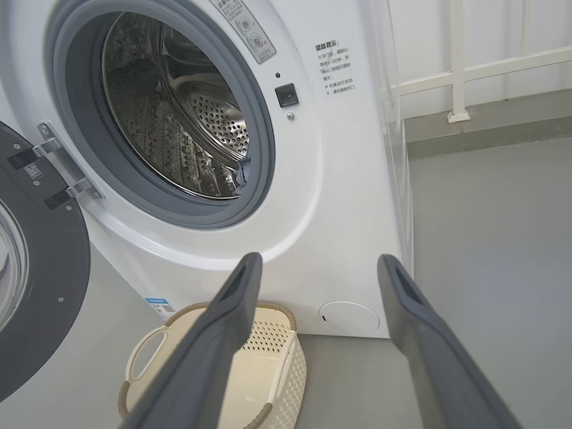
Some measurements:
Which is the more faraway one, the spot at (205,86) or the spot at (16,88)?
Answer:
spot at (205,86)
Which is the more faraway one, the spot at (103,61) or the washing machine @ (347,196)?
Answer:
spot at (103,61)
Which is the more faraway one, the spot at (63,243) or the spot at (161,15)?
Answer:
spot at (63,243)
